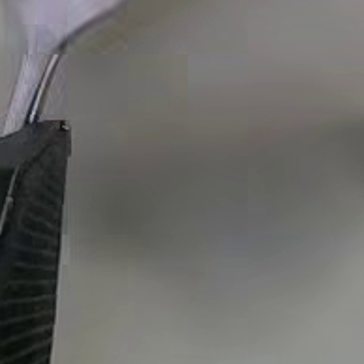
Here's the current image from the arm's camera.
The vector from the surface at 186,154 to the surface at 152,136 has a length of 0.6 cm.
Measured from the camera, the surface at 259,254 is 10.9 cm away.
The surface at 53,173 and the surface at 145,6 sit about 2.8 cm from each other.
